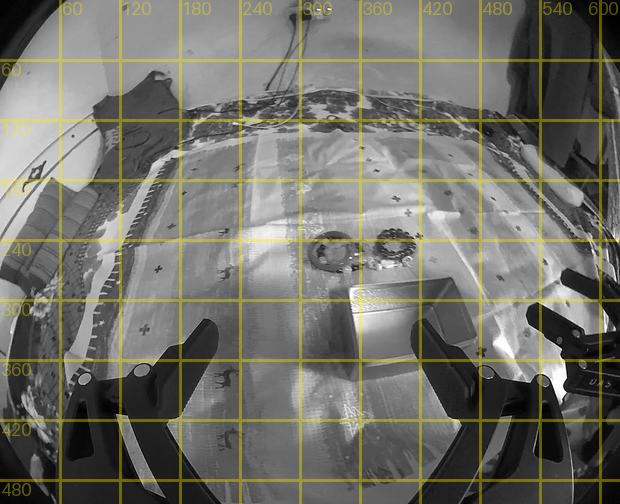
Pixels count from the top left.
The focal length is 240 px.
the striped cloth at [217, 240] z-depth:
36.8cm
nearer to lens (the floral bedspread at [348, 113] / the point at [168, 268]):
The point at [168, 268]
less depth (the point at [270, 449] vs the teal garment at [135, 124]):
The point at [270, 449]
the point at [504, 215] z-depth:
44.9cm
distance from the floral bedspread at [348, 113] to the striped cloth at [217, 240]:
71.4cm
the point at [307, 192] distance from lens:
47.4cm
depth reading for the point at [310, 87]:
83.6cm
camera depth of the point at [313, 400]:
21.7cm
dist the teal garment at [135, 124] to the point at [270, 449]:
101.8cm
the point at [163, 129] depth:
64.0cm
